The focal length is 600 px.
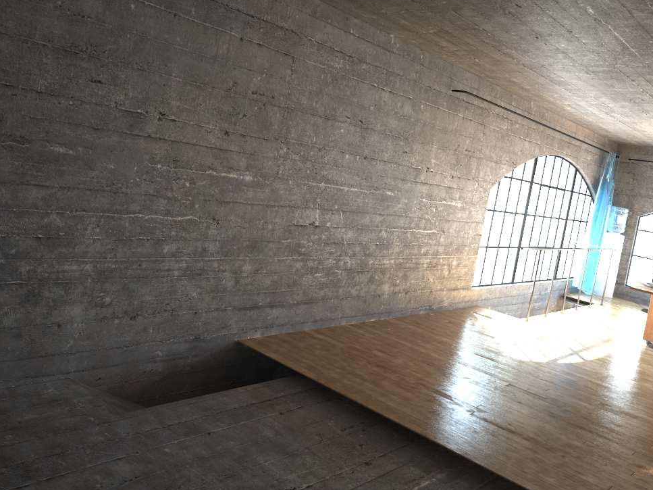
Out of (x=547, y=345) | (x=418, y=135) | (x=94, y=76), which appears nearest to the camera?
(x=94, y=76)

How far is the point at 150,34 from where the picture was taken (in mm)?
3295

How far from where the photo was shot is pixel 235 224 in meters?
4.09

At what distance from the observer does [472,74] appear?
5.99 meters

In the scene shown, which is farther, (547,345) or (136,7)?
(547,345)

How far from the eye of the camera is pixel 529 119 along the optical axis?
6.86 m

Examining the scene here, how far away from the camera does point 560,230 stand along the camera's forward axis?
2793cm

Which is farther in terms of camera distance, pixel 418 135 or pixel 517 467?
pixel 418 135

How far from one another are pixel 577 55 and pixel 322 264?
2.58 meters

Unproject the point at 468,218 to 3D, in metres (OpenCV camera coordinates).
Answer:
(1.57, -0.29, 6.58)

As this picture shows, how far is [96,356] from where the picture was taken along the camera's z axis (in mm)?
3539

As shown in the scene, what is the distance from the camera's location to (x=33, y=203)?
305 cm

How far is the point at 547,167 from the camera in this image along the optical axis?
2917cm

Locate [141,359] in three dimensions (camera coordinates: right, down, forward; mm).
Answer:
(-1152, 706, 3782)

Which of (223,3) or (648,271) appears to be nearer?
(223,3)

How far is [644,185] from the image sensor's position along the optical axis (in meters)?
9.70

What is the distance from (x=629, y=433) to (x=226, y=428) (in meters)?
2.57

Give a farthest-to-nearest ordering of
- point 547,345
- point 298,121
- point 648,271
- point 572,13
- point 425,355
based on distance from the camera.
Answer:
1. point 648,271
2. point 547,345
3. point 425,355
4. point 298,121
5. point 572,13

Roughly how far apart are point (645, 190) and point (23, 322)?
9.50m

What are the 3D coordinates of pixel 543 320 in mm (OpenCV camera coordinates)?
(2518, 863, 7049)

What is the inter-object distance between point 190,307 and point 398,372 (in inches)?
60.0

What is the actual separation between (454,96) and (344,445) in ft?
12.4

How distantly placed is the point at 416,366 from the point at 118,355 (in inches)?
83.1
